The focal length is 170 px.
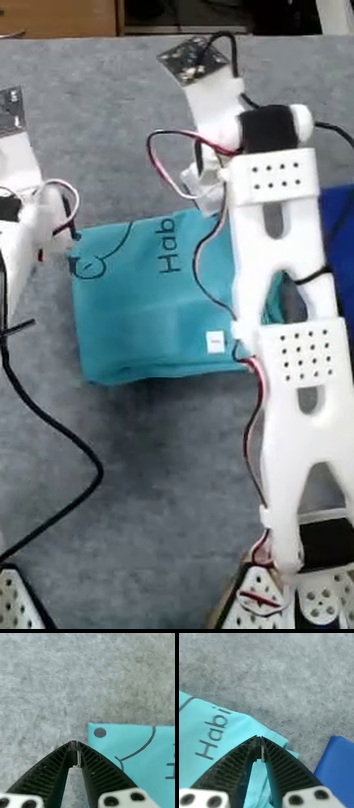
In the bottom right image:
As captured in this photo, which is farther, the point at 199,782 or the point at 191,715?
the point at 191,715

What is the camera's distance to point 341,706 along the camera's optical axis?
174 millimetres

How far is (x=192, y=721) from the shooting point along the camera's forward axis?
0.167 meters

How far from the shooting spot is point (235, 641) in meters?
0.160

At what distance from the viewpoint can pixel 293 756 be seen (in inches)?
4.21

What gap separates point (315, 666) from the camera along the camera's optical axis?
16.6cm

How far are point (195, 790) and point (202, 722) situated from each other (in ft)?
0.326

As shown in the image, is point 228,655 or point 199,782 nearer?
point 199,782

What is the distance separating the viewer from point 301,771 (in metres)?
0.094

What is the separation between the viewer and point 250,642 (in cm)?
16.1

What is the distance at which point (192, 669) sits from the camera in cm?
16.5

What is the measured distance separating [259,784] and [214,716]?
0.082m

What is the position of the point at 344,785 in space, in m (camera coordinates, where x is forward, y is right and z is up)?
(0.176, 0.084, -0.069)

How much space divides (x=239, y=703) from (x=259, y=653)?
5.4 cm

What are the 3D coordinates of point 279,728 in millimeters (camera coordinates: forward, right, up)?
(177, 13, -9)

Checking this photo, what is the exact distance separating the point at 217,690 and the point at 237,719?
0.036 meters

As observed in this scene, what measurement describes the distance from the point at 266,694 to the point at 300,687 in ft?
0.119

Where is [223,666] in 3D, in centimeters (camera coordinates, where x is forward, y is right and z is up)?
(16.4, -4.2, 5.4)

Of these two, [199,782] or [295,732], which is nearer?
[199,782]

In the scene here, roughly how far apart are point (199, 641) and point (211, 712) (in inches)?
2.70

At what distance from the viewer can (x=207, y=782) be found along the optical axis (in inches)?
3.43
